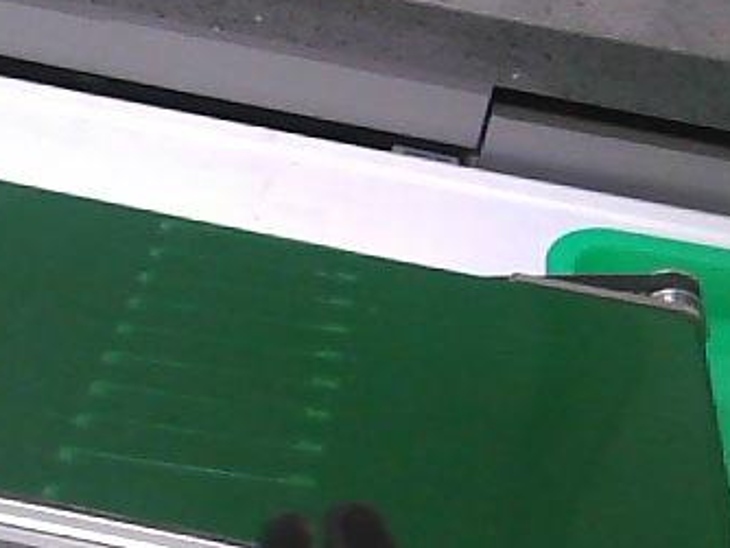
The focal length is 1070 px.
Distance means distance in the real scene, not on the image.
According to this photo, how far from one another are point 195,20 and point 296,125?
0.083 meters

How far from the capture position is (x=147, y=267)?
0.397 m

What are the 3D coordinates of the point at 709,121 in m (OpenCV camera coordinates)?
(0.175, -0.078, 0.563)

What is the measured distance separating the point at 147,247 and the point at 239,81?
0.211 metres

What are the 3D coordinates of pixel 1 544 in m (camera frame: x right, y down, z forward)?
(-0.109, 0.081, 0.317)

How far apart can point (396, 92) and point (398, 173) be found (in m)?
0.044

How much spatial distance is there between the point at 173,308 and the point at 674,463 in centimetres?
17.9

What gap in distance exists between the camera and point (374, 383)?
37.0cm

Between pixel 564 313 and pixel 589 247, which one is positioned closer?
pixel 564 313

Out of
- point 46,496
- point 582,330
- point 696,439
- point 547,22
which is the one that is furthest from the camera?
point 547,22

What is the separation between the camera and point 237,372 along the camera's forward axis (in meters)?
0.364

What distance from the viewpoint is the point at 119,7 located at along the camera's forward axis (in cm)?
56.1

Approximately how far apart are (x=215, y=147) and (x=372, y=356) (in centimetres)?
23.6

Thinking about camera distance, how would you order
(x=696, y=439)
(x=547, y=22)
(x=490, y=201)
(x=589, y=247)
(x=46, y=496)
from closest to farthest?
1. (x=46, y=496)
2. (x=696, y=439)
3. (x=589, y=247)
4. (x=547, y=22)
5. (x=490, y=201)

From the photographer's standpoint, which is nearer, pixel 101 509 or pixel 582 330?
pixel 101 509

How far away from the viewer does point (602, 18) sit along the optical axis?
1.830 feet

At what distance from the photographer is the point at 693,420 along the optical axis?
0.379m

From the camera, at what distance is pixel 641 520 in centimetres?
34.1

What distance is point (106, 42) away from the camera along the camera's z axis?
583 mm

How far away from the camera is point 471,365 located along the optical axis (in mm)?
384

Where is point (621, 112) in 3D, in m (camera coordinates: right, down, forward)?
(0.137, -0.086, 0.586)

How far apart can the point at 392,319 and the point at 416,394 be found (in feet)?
0.122

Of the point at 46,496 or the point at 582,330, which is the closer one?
the point at 46,496
